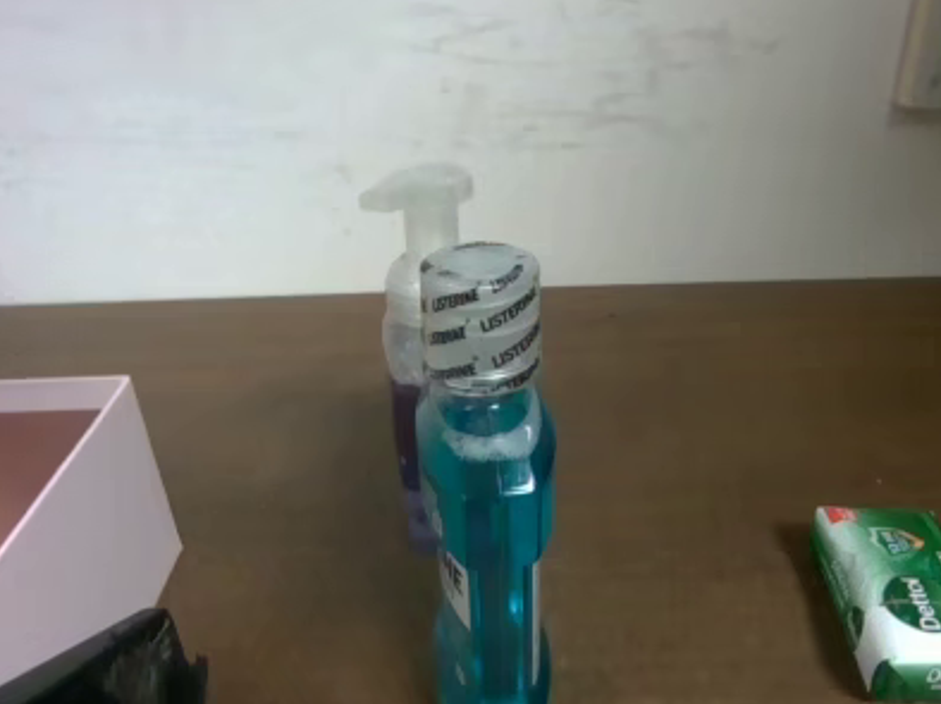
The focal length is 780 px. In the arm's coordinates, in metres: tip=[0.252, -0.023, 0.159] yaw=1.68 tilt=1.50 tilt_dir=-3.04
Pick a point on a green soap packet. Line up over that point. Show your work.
Green soap packet: at (913, 604)
Going straight down, the gripper lands: below the image
Error right in the image ≈ 0.136 m
Error up in the image ≈ 0.146 m
Image right, in the arm's axes = (cos(yaw), sin(yaw)) = (cos(1.68), sin(1.68)) = (-0.109, 0.994)
Image up, in the arm's axes = (-sin(yaw), cos(yaw)) = (-0.994, -0.109)
Move = error right * image right + error up * image up = 0.136 * (-0.109, 0.994) + 0.146 * (-0.994, -0.109) = (-0.160, 0.119) m
New position = tip + move = (0.252, -0.023) + (-0.160, 0.119) = (0.092, 0.096) m
Length of the move = sqrt((-0.160)^2 + 0.119^2) = 0.199 m
Lined up before moving (within 0.02 m)? 0.199 >= 0.02, so no
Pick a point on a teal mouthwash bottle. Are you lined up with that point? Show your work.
Teal mouthwash bottle: at (483, 418)
Going straight down, the gripper lands: below the image
Error right in the image ≈ -0.018 m
Error up in the image ≈ 0.107 m
Image right, in the arm's axes = (cos(yaw), sin(yaw)) = (cos(1.68), sin(1.68)) = (-0.109, 0.994)
Image up, in the arm's axes = (-sin(yaw), cos(yaw)) = (-0.994, -0.109)
Move = error right * image right + error up * image up = -0.018 * (-0.109, 0.994) + 0.107 * (-0.994, -0.109) = (-0.104, -0.030) m
New position = tip + move = (0.252, -0.023) + (-0.104, -0.030) = (0.148, -0.053) m
Length of the move = sqrt((-0.104)^2 + (-0.030)^2) = 0.108 m
Lined up (within 0.02 m)? 0.108 >= 0.02, so no
